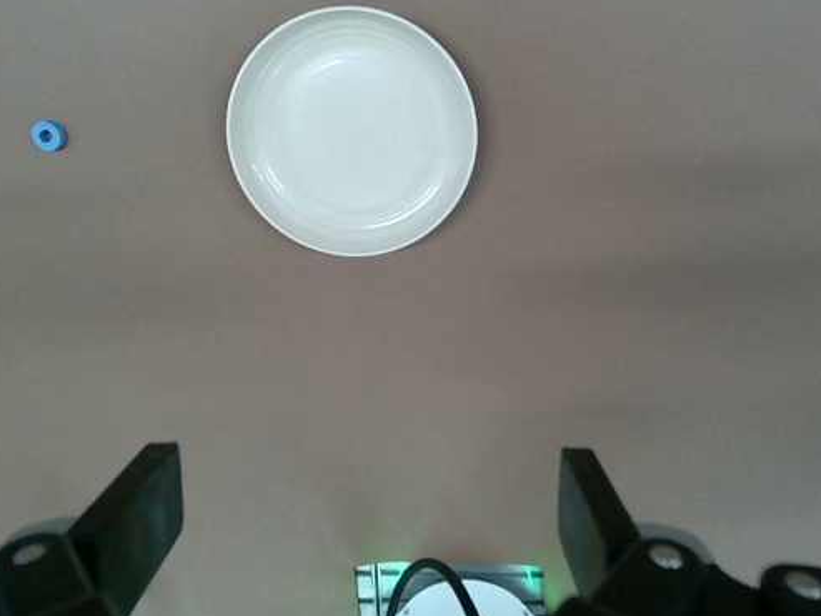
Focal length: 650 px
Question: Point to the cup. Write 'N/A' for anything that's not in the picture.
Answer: N/A

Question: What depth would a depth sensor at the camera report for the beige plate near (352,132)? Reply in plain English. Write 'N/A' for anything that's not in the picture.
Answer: Relative to the camera, the beige plate near (352,132) sits at a depth of 20.8 in.

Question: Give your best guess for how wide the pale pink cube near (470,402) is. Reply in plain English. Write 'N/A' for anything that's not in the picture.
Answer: N/A

